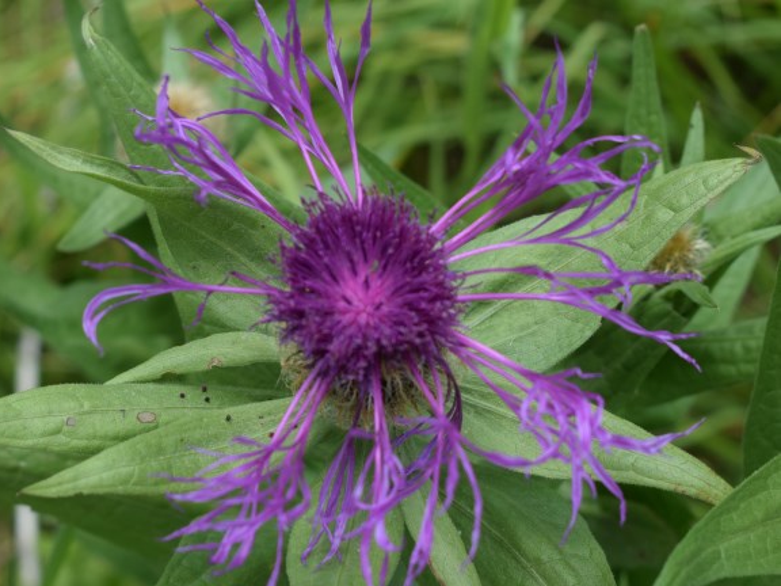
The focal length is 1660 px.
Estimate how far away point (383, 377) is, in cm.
19.2
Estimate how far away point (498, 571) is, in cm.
19.5
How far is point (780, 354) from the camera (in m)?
0.202
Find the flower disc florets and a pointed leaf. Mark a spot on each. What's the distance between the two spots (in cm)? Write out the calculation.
Flower disc florets: pixel (365, 289), depth ≈ 19.0 cm
Pointed leaf: pixel (57, 427), depth ≈ 18.7 cm
Difference across the image ≈ 3.8 cm
Depth difference = 19.0 − 18.7 = 0.3 cm
Distance = √(difference across the image² + depth difference²) = √(3.8² + 0.3²) = 3.8 cm
